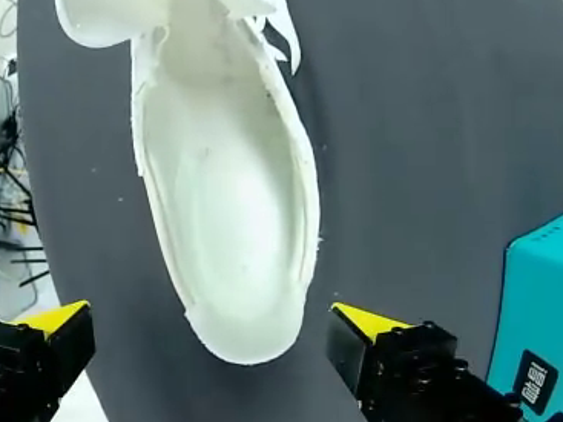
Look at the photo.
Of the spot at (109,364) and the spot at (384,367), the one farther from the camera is the spot at (109,364).
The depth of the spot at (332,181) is 236 mm.
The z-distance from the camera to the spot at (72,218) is 213 mm.
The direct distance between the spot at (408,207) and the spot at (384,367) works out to 190 mm.
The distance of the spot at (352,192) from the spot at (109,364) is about 246 mm.
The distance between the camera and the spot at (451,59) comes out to 240 mm.
